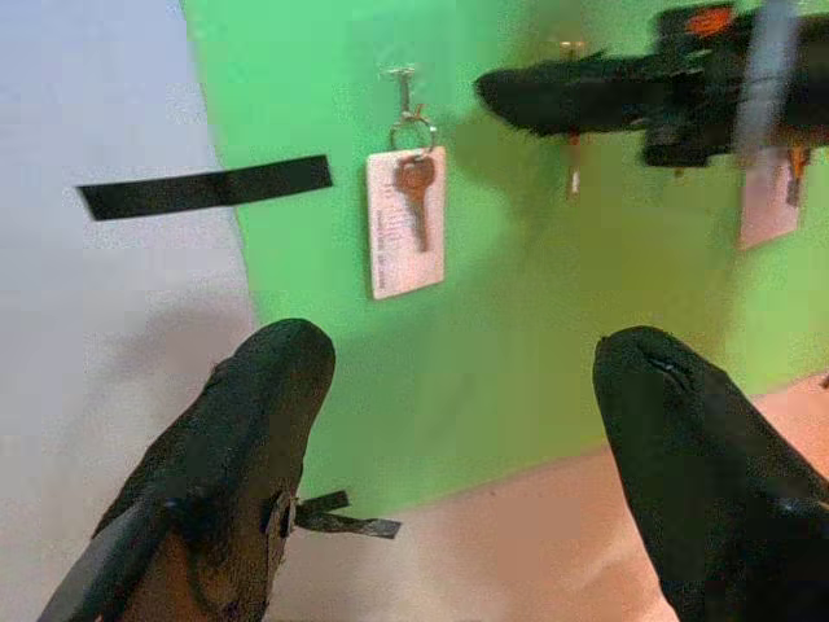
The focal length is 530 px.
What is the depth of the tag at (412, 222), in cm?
32.7
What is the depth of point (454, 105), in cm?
28.5
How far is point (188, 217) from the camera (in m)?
0.272
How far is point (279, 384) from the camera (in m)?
0.075
